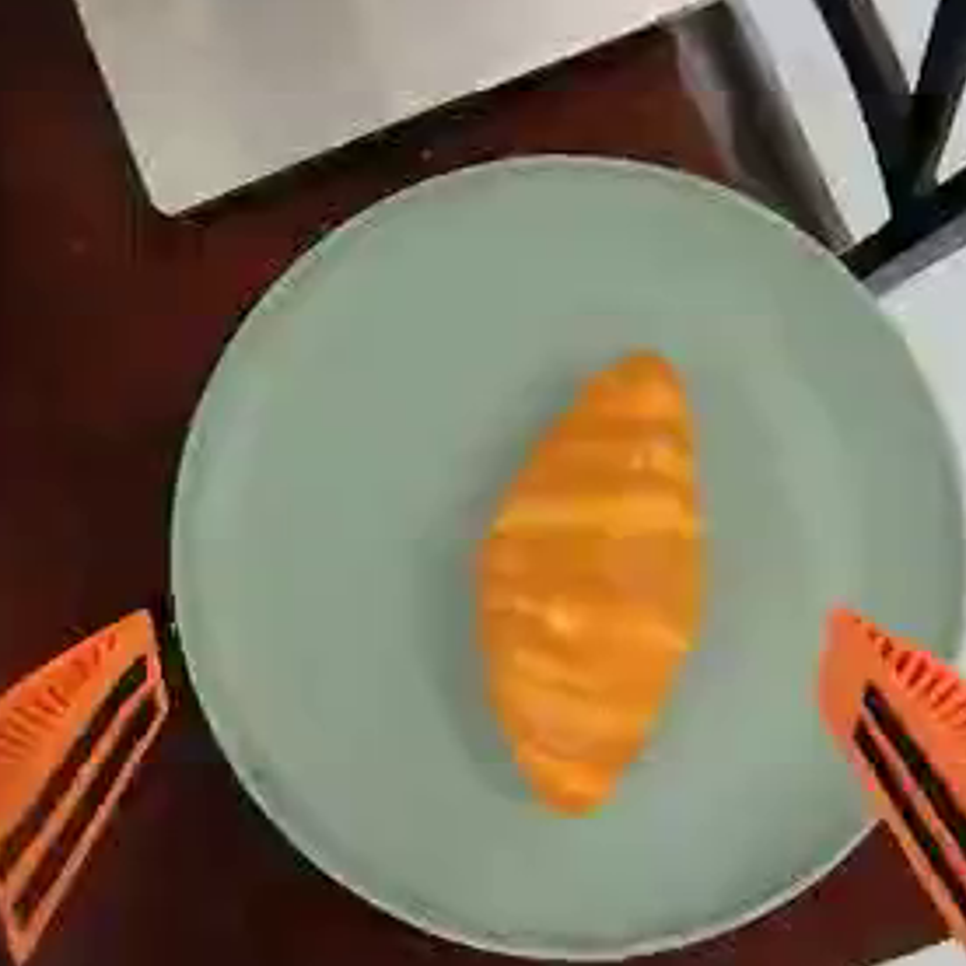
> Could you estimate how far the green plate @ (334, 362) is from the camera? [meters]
0.278m
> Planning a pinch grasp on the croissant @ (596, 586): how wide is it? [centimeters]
6.6cm
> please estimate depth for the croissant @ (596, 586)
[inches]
9.2in
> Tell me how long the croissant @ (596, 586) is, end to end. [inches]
5.1in
